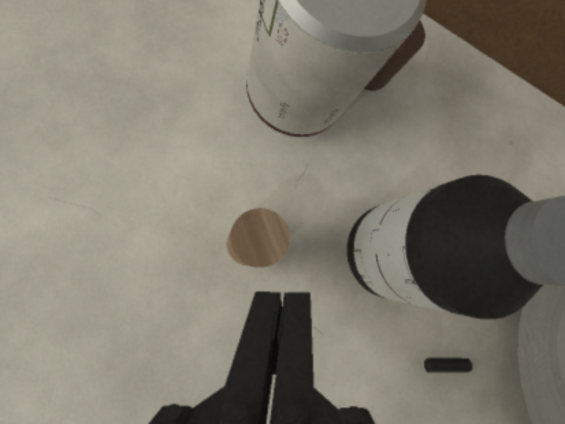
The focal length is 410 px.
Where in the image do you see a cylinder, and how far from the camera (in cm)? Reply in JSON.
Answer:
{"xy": [257, 238], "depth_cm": 19.0}

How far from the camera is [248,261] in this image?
0.616 feet

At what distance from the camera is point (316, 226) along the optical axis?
0.265 m

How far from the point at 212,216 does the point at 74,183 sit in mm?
78

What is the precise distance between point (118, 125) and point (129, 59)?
0.138 ft

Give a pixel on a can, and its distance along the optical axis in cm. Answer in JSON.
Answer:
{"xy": [330, 11], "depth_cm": 14.9}

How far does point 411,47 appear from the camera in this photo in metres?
0.231

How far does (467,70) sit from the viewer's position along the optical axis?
0.971ft

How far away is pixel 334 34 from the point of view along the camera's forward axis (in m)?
0.150

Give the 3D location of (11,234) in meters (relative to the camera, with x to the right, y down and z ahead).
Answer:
(-0.145, 0.012, 0.239)

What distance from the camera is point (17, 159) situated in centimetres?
24.4

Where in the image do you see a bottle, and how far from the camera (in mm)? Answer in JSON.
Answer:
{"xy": [475, 246], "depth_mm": 149}

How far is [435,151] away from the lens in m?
0.284

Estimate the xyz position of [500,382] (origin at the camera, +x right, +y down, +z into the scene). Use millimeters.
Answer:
(150, 117, 271)

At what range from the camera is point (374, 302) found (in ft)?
0.868

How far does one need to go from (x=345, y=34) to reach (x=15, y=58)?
20.3cm
